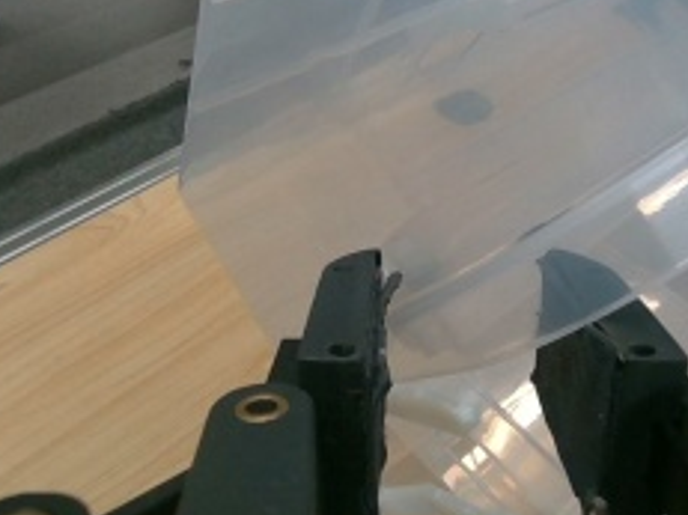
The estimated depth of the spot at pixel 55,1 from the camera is 174.0 cm.
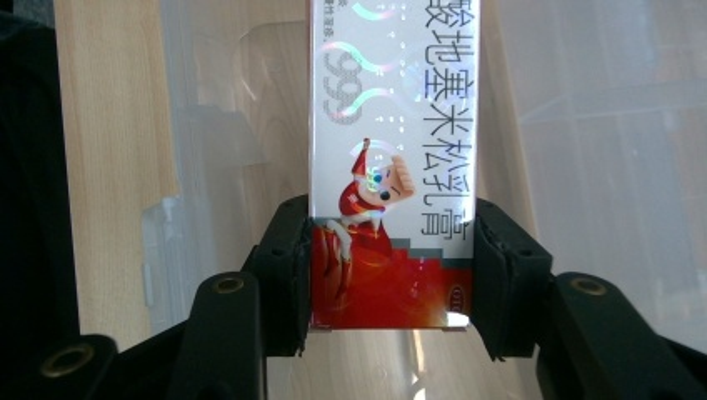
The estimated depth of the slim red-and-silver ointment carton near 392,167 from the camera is 9.0 cm.
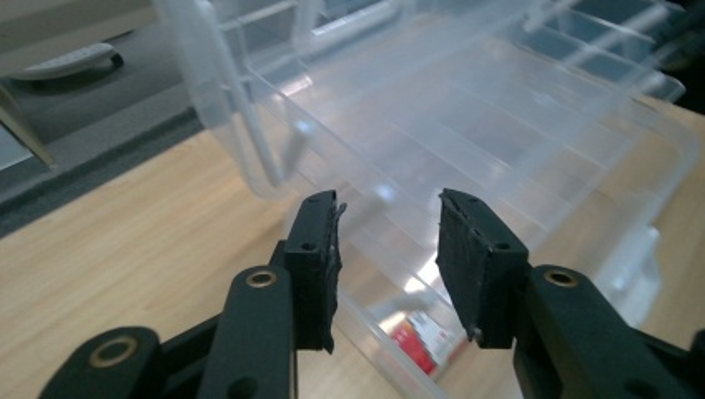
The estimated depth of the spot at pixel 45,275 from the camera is 34.5 cm.
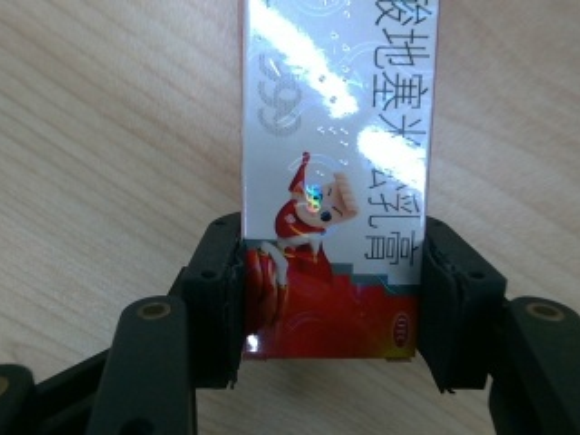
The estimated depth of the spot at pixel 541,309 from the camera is 7.0 cm.
